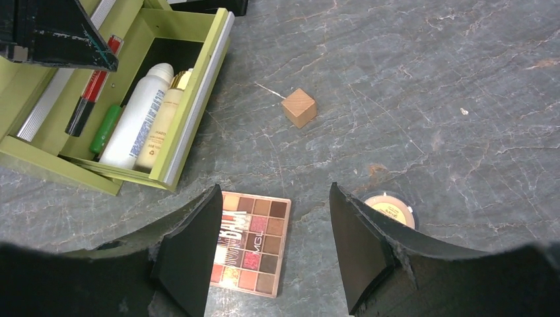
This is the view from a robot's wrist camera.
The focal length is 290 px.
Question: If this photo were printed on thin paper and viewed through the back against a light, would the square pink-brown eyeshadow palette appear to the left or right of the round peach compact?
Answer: Right

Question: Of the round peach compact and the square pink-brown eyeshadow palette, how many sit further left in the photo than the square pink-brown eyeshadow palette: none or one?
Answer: None

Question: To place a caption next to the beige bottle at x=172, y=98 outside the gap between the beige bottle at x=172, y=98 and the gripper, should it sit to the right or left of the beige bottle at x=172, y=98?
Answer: Left

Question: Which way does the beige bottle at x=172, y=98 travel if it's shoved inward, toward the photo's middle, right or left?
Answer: Right

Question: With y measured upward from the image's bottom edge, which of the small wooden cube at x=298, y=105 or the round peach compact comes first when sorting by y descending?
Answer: The small wooden cube

